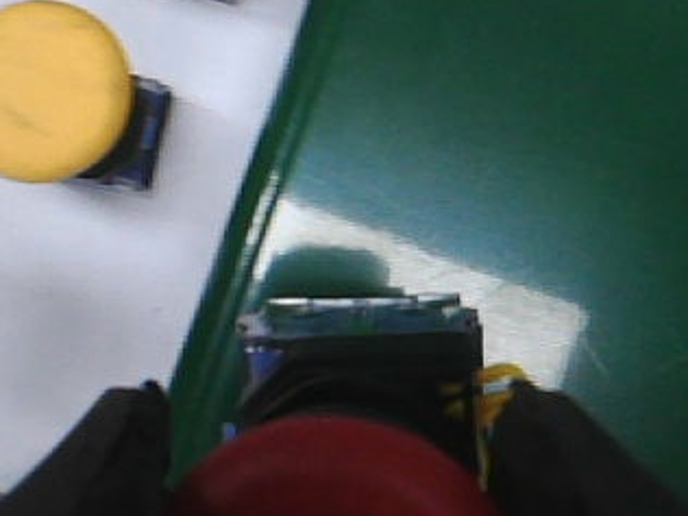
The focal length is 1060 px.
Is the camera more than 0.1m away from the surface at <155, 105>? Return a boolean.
True

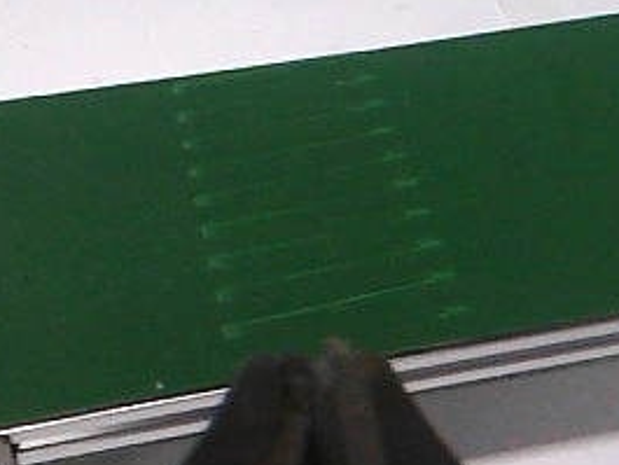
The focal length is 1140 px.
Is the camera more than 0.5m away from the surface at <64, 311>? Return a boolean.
False

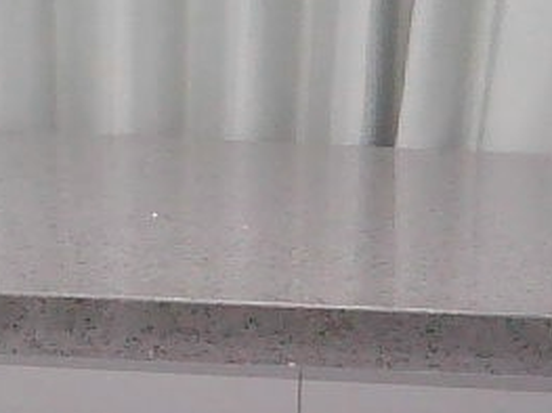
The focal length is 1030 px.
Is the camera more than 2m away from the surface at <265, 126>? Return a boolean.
False

